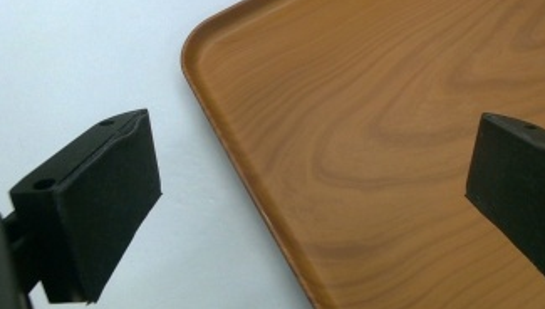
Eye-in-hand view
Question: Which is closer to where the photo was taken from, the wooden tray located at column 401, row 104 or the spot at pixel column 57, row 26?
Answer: the wooden tray located at column 401, row 104

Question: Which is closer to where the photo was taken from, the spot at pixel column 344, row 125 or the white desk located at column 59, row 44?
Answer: the spot at pixel column 344, row 125

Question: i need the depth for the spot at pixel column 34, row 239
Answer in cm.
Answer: 7.0 centimeters

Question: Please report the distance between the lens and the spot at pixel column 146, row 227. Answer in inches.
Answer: 7.8 inches

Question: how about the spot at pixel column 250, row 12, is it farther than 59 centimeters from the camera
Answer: no

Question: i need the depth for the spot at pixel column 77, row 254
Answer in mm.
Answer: 72 millimeters

